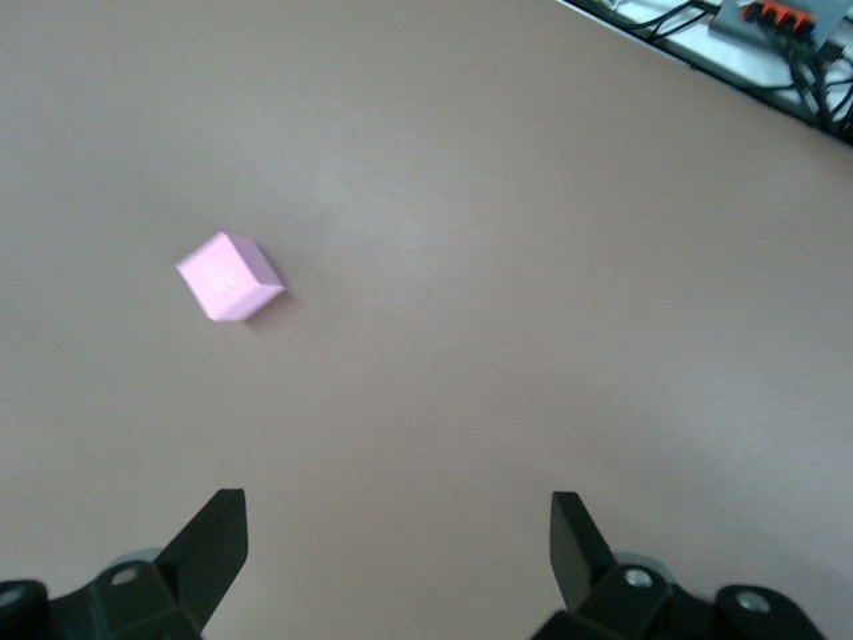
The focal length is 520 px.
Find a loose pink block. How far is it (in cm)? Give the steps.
Position in the image: (229, 279)
Edge pixels: (204, 242), (255, 311)
Span in the image = sqrt((255 - 204)**2 + (311 - 242)**2) = 86 px
Actual span ~ 8.4 cm
Distance = focal length * actual span / span in the image = 520 * 8.4 / 86 = 50.8 cm
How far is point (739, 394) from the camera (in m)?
0.49
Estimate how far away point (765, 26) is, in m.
0.45
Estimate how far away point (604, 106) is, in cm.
49.9
